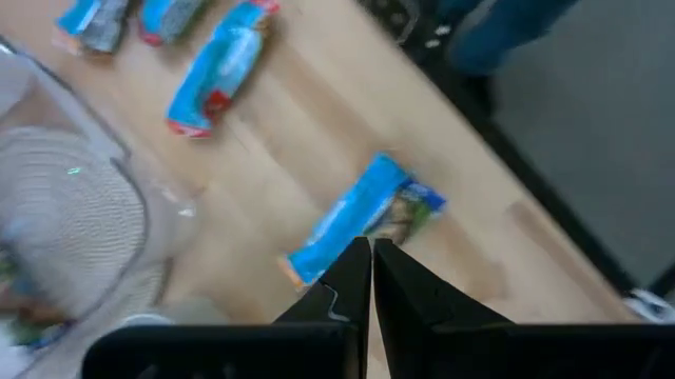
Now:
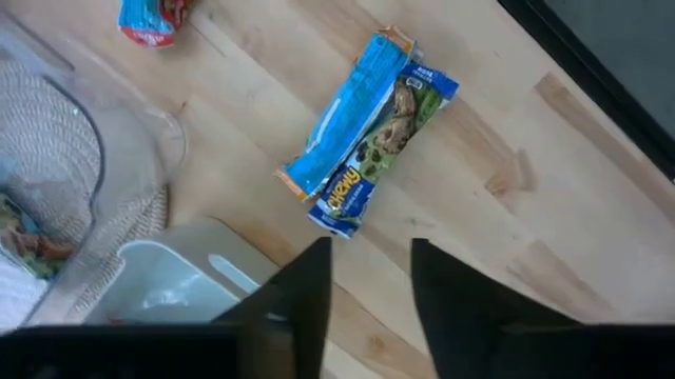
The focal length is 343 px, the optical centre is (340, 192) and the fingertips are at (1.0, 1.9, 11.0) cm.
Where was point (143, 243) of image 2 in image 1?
[149, 318]
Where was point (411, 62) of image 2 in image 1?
[408, 178]
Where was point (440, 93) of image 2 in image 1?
[431, 206]
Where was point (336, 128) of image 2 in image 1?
[341, 226]
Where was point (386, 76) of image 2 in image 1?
[386, 187]
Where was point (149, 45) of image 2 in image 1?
[186, 135]
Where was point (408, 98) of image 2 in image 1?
[404, 208]
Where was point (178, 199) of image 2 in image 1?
[177, 273]
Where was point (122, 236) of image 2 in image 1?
[115, 306]
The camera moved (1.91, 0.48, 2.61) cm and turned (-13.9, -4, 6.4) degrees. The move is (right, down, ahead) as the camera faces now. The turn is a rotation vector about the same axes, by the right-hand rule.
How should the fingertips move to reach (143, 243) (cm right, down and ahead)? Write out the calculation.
Match in image 1: (149, 318)
Lens distortion: small
Without the rotation = (149, 318) rotated by (13.9, 4, -6.4) degrees = (199, 244)
Parallax in x = 199 - 143 = 56 px
Pixels from centre = 199 - 340 = -141 px
Depth = (focal length × move right - pixels from centre × move ahead) / parallax = (343 × 1.91 - (-141) × 2.61) / 56 = (655.13 - (-368.01)) / 56 = 1023.14 / 56 = 18.3 cm
Right of the camera = (x - centre x) × depth / focal length = (143 - 340) × 18.3 / 343 = -10.5 cm
Down from the camera = (y - centre y) × depth / focal length = (243 - 192) × 18.3 / 343 = 2.7 cm
From the fingertips = (right, down, depth) - fingertips = (-10.5, 2.7, 18.3) - (1.0, 1.9, 11.0) = (-11.5, 0.8, 7.3) cm
If I closed now, would that point be between the fingertips? no
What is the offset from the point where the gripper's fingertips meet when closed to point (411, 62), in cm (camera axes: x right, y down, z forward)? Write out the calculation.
Match in image 1: (408, 178)
Lens distortion: small
Without the rotation = (408, 178) rotated by (13.9, 4, -6.4) degrees = (430, 82)
Parallax in y = 82 - 62 = 20 px
Pixels from centre = 82 - 192 = -110 px
Depth = (focal length × move down - pixels from centre × move ahead) / parallax = (343 × 0.48 - (-110) × 2.61) / 20 = (164.64 - (-287.1)) / 20 = 451.74 / 20 = 22.6 cm
Right of the camera = (x - centre x) × depth / focal length = (411 - 340) × 22.6 / 343 = 4.7 cm
Down from the camera = (y - centre y) × depth / focal length = (62 - 192) × 22.6 / 343 = -8.6 cm
From the fingertips = (right, down, depth) - fingertips = (4.7, -8.6, 22.6) - (1.0, 1.9, 11.0) = (3.7, -10.5, 11.6) cm
If I closed now, would that point be between the fingertips? no
